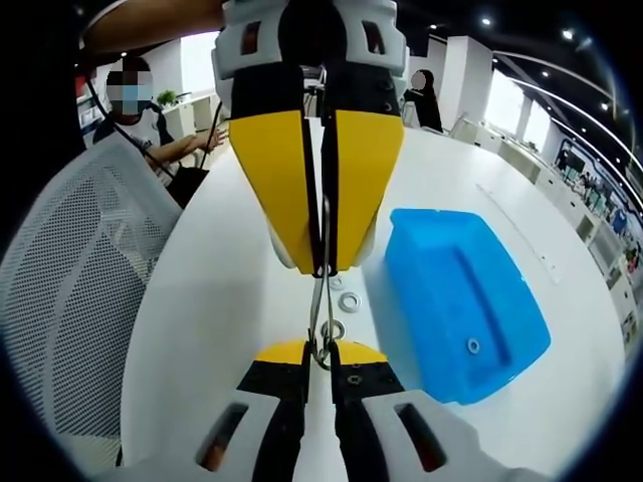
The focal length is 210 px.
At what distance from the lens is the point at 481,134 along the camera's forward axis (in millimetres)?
2324

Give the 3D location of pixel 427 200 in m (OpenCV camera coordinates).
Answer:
(0.164, -0.071, 0.304)

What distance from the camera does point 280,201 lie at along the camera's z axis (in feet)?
0.177

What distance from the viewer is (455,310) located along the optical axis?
16.6cm

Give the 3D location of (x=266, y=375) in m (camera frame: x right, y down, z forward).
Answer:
(-0.022, 0.051, 0.069)

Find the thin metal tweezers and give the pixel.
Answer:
(325,294)

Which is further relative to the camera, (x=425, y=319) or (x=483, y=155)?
(x=483, y=155)

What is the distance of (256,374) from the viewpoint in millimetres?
69

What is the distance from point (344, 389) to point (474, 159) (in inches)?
30.94

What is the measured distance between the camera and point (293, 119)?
1.93 inches

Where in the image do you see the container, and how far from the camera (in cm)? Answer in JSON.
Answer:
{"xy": [457, 286], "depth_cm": 18.7}

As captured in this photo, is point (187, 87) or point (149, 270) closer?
point (149, 270)

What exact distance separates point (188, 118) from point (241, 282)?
3610 mm

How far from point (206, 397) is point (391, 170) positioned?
173 millimetres

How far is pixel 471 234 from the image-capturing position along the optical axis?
202 millimetres

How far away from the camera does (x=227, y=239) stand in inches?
8.53

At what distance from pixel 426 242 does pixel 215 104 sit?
14.728 ft

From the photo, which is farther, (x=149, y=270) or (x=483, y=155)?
(x=483, y=155)

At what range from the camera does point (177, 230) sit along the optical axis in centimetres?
22.2
